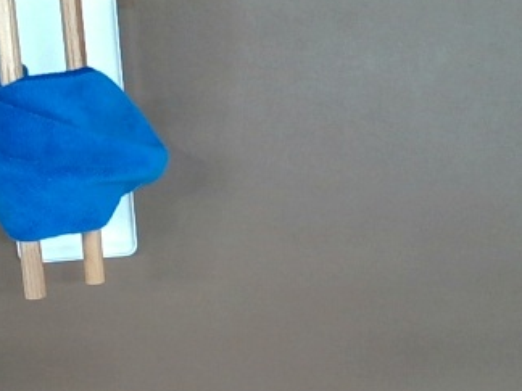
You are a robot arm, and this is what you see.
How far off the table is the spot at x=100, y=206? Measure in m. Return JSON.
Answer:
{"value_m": 0.112}
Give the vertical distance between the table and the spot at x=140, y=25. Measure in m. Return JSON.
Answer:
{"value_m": 0.000}
